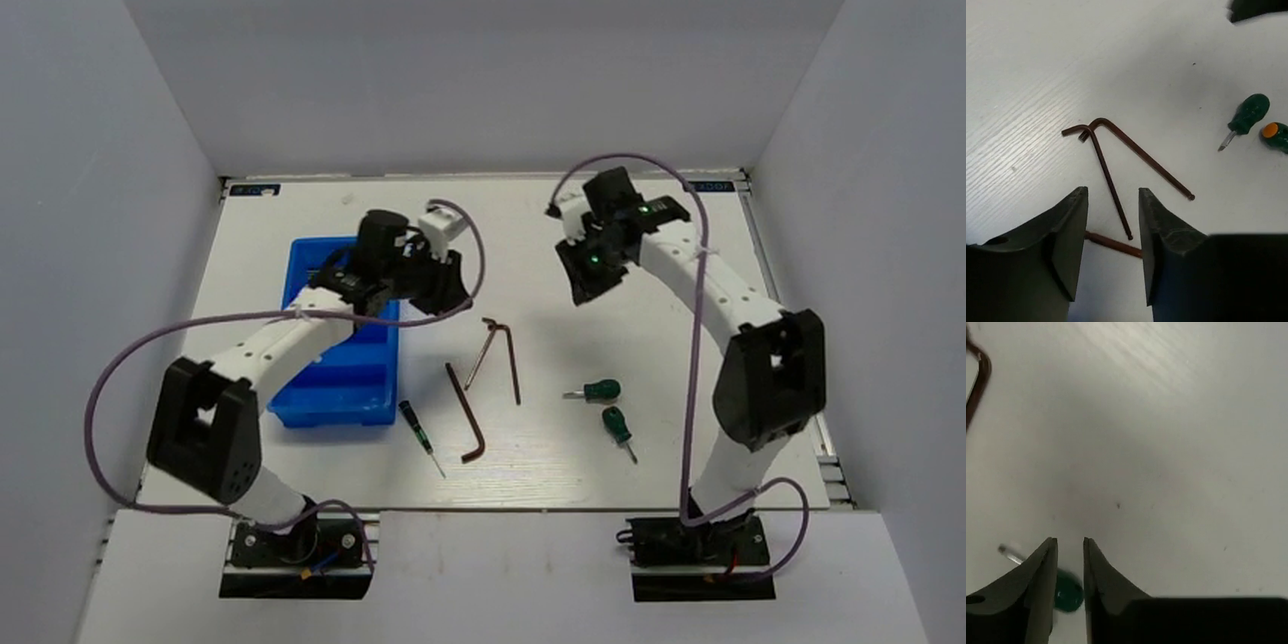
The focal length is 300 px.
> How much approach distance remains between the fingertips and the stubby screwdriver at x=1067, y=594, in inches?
Looking down the gripper's axis, the fingertips are behind the stubby screwdriver at x=1067, y=594 by 1.4 inches.
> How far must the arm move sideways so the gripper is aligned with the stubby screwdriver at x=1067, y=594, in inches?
The left/right displacement of the stubby screwdriver at x=1067, y=594 relative to the tool tip is 0.3 inches left.
